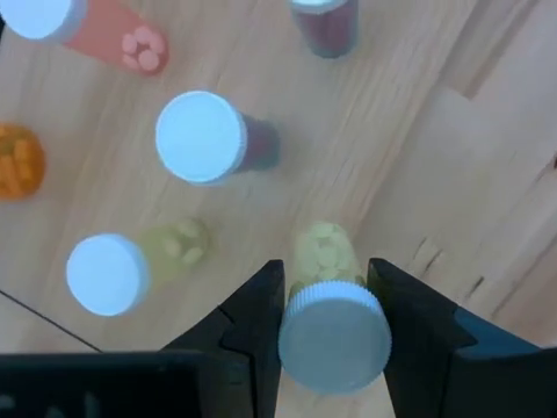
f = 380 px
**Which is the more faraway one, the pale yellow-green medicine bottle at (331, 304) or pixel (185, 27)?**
pixel (185, 27)

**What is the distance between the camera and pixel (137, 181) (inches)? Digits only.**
7.2

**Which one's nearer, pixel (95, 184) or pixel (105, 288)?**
pixel (105, 288)

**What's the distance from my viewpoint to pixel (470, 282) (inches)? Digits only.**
7.8

